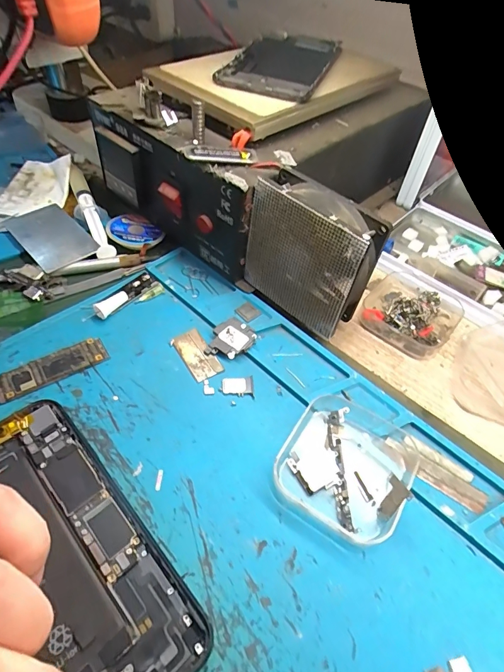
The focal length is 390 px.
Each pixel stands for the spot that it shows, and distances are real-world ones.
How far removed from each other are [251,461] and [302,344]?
0.088 m

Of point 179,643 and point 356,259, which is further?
point 356,259

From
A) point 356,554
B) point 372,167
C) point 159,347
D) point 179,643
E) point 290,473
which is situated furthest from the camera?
point 372,167

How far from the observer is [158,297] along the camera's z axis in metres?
0.282

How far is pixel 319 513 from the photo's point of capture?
19.7 centimetres

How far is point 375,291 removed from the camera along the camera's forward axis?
0.306 m

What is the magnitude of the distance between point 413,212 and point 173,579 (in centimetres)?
35.5

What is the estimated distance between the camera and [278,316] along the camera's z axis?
0.275 m

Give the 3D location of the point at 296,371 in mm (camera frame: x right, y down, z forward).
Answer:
(29, 23, 252)

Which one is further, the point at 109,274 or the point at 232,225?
the point at 109,274

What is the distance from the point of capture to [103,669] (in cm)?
15.1

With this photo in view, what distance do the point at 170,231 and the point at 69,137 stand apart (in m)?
0.188

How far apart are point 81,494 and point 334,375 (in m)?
0.156

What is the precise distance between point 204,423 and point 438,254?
9.60 inches

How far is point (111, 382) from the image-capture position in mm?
235

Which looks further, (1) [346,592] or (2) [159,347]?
(2) [159,347]

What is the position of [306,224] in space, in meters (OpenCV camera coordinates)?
(0.031, -0.063, 0.221)

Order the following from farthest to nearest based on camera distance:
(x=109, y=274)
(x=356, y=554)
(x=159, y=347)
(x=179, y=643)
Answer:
1. (x=109, y=274)
2. (x=159, y=347)
3. (x=356, y=554)
4. (x=179, y=643)

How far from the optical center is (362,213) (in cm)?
22.2

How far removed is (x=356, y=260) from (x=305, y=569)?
0.508 ft

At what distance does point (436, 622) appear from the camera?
171 millimetres

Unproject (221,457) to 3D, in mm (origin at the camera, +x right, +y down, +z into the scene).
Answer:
(-16, 66, 212)

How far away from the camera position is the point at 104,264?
11.70 inches
